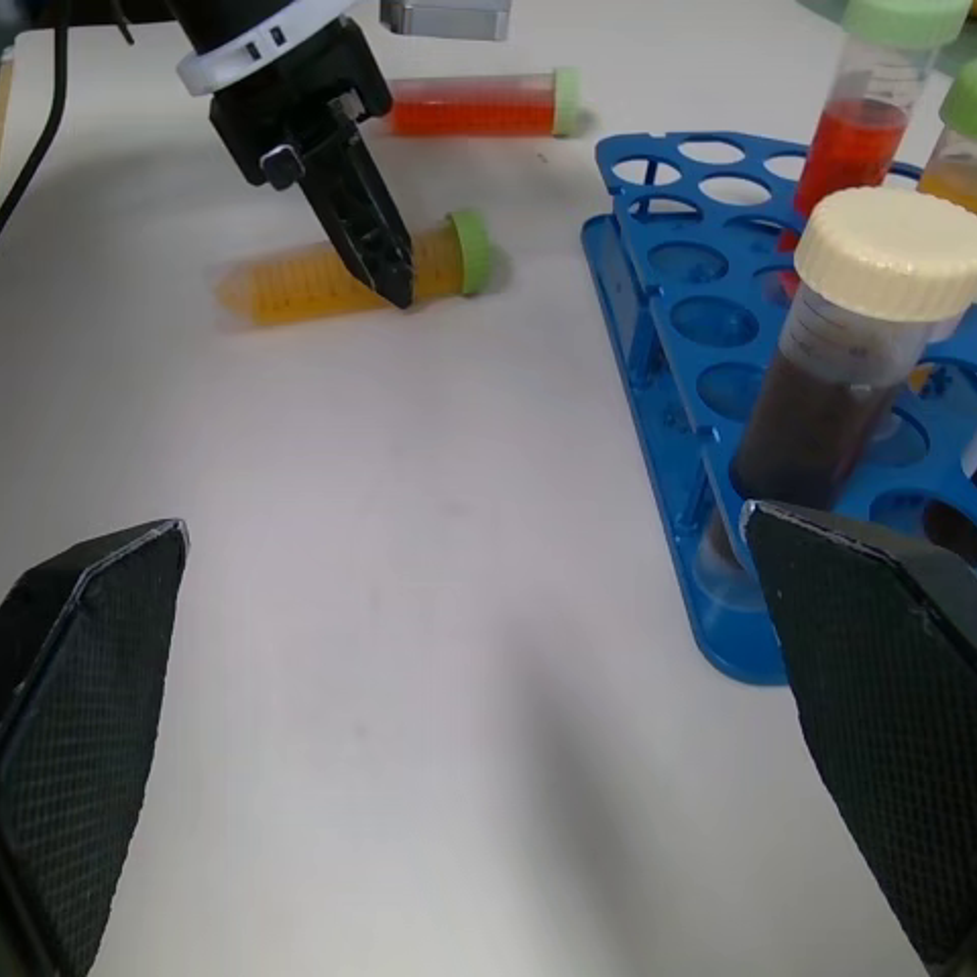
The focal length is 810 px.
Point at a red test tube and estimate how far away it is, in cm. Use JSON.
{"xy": [469, 104], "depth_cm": 43.5}
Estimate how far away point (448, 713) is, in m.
0.22
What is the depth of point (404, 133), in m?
0.45
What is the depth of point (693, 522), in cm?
24.6
